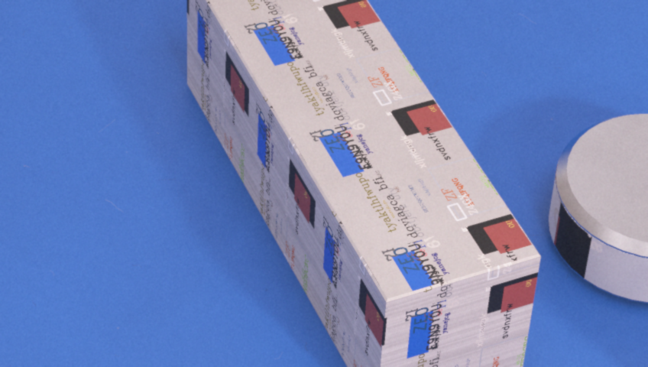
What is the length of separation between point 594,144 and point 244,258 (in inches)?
6.05

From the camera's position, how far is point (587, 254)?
879 mm

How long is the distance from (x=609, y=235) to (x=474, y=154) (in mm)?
98

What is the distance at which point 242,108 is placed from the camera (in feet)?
2.946

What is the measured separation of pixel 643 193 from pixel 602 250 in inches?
1.23

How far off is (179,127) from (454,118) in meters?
0.122

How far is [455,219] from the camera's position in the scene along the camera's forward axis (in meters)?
0.821

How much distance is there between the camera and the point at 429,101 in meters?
0.867

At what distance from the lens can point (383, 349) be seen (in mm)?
809

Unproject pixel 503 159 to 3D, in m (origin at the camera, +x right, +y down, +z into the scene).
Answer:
(0.079, -0.011, 0.944)

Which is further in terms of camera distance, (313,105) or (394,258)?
(313,105)

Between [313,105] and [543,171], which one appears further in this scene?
[543,171]

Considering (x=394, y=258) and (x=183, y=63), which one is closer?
(x=394, y=258)

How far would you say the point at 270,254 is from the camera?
898 mm

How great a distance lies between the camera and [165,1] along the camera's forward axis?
1.010 m

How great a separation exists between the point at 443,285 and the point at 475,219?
3.6cm

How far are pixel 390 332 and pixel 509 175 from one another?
155 millimetres

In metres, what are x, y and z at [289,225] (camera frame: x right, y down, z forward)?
(-0.014, 0.017, 0.878)

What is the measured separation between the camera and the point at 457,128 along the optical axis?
0.957 meters

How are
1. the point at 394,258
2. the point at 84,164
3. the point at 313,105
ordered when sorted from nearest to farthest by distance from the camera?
the point at 394,258 → the point at 313,105 → the point at 84,164

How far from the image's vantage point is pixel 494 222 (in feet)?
2.692

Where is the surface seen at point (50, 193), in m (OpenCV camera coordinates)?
(-0.116, 0.004, 0.917)

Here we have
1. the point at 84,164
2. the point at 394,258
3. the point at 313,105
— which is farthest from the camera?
the point at 84,164
